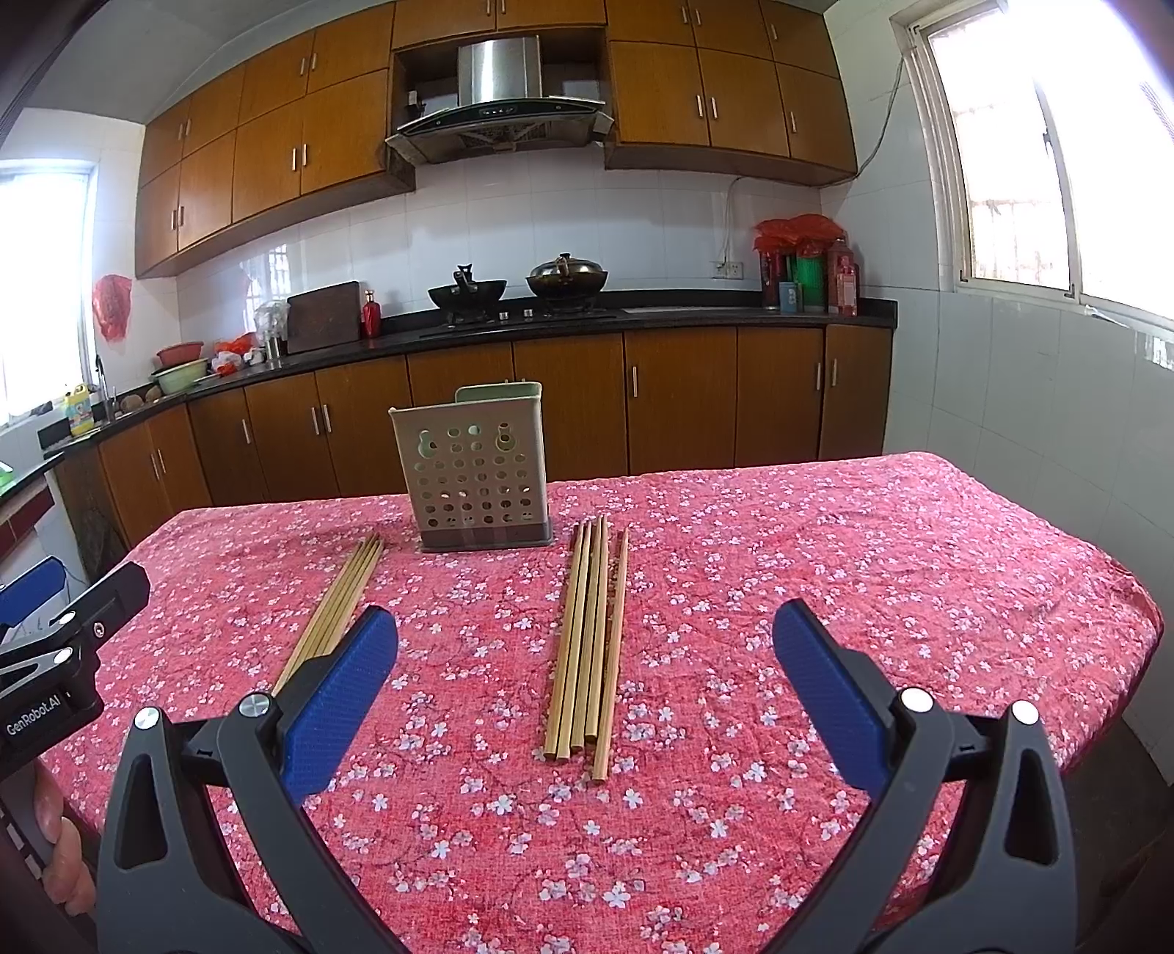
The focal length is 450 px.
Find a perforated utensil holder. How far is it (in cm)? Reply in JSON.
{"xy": [470, 455], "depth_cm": 38.2}
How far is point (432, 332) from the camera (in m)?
1.544
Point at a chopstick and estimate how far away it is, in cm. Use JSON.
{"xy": [621, 571], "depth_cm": 36.7}
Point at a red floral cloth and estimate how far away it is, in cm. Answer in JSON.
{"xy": [475, 842], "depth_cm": 15.9}
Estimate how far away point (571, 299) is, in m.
1.658
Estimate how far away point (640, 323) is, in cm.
147.0
